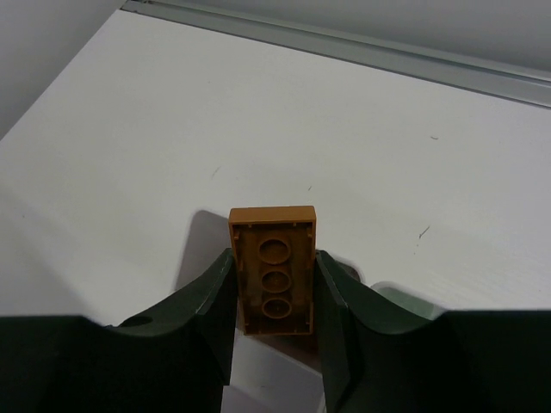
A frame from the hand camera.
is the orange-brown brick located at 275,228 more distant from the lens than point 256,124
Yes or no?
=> no
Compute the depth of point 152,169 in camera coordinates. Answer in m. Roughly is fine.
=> 0.37
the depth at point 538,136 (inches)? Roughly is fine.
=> 11
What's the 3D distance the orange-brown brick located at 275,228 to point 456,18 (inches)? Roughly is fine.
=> 13
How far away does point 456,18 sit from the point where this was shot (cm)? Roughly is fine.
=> 32
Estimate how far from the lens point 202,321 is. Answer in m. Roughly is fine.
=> 0.08
